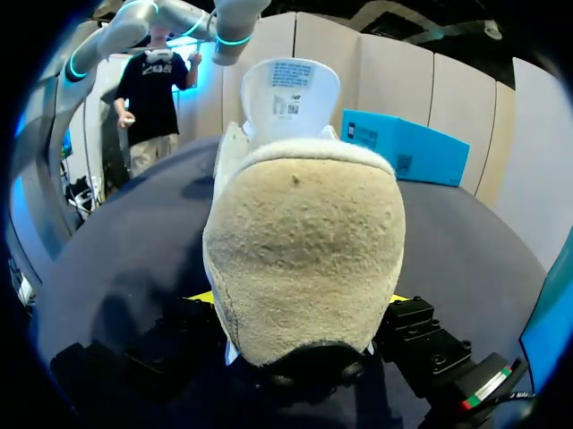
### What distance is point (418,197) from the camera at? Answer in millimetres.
Around 317 millimetres

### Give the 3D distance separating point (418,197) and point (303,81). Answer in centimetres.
Around 31.4 centimetres

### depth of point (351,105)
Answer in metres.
Around 1.604 metres

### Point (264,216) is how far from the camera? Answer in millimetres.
Around 51 millimetres

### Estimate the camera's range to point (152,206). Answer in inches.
Around 9.5 inches

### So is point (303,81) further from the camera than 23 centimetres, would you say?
No

